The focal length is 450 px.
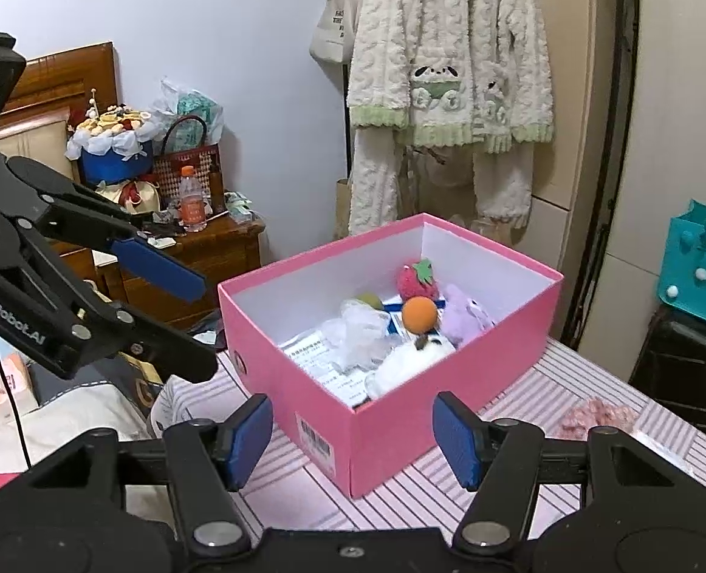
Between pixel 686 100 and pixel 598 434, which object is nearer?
pixel 598 434

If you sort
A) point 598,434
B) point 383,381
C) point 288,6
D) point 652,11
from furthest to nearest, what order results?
point 288,6 → point 652,11 → point 383,381 → point 598,434

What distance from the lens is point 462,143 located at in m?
1.02

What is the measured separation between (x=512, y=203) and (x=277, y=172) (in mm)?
817

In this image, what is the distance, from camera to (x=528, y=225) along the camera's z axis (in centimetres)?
137.9

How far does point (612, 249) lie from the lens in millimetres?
1047

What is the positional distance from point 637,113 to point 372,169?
0.67 meters

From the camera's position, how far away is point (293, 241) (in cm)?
174.6

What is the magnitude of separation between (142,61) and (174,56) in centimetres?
10.4

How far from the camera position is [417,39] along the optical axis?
0.91 m

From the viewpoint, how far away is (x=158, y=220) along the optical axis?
1147mm

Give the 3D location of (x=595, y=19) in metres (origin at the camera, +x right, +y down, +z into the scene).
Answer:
(0.651, -0.727, 0.939)

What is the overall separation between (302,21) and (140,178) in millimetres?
765

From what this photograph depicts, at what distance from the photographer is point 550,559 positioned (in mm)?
45

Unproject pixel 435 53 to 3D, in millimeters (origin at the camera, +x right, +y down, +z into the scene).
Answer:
(187, -531, 922)

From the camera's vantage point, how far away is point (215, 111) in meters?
1.25

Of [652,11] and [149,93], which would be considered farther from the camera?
[149,93]

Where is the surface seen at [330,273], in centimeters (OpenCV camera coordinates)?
(-2.5, -1.4, 50.3)

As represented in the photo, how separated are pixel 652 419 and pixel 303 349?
40.0 centimetres

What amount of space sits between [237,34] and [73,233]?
1346mm

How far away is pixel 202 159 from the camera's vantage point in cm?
129.4

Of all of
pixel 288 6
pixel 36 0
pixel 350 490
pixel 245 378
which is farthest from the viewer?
pixel 288 6

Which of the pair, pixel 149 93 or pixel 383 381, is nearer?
pixel 383 381
